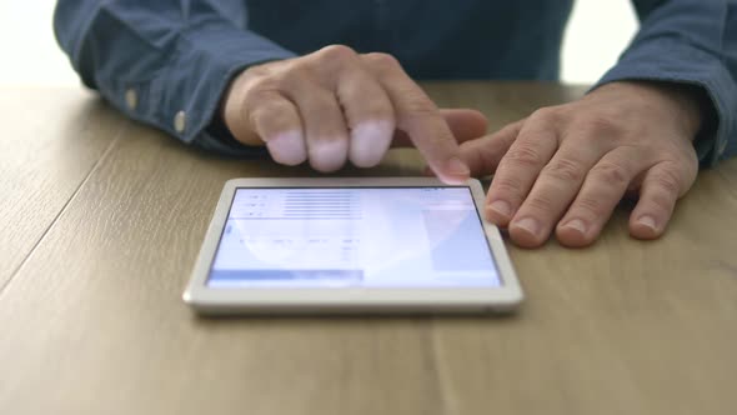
I need to know: is the spot at pixel x=165, y=301 nearer the camera than the spot at pixel x=396, y=193 is? Reply YES or NO. YES
I need to know: is the spot at pixel x=212, y=41 nearer the camera than the tablet is? Reply YES or NO. NO
Let me know the depth of the spot at pixel x=626, y=314. 43.2 cm
The spot at pixel x=396, y=193 and the tablet at x=351, y=248: distance? 6.4 cm
How far apart are the spot at pixel x=212, y=41 and the spot at pixel x=165, y=301 in real space, point to point? 21.4 cm
